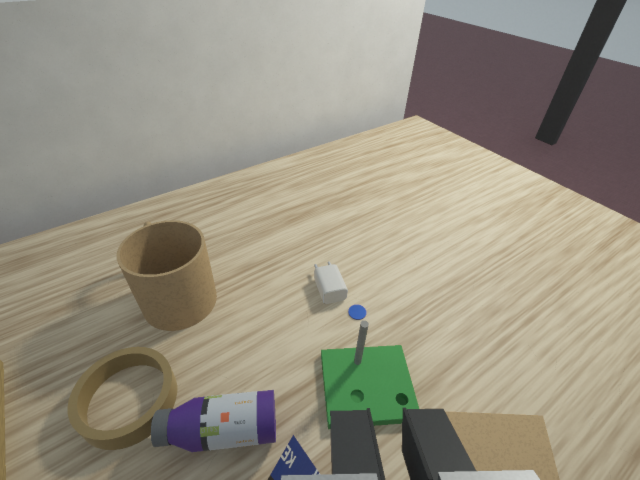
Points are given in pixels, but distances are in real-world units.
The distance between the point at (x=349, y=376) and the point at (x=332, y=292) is 4.1 inches.
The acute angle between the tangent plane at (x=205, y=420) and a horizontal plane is 18°.
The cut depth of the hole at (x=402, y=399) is 0.4 inches.
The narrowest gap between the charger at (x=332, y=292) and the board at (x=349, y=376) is 2.7 inches.
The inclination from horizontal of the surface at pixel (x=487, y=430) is 19°.
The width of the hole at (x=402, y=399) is 0.5 inches.
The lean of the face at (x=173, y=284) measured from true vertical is 0°.
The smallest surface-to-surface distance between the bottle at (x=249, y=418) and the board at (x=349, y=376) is 1.9 inches.
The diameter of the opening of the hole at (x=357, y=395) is 0.5 inches.
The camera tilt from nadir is 48°.
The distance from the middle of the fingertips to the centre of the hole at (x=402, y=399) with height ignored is 5.7 inches.
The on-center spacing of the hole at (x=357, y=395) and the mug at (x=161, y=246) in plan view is 9.7 inches.
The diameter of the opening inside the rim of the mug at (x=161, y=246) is 3.3 inches.
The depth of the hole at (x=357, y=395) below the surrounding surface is 0.2 inches.
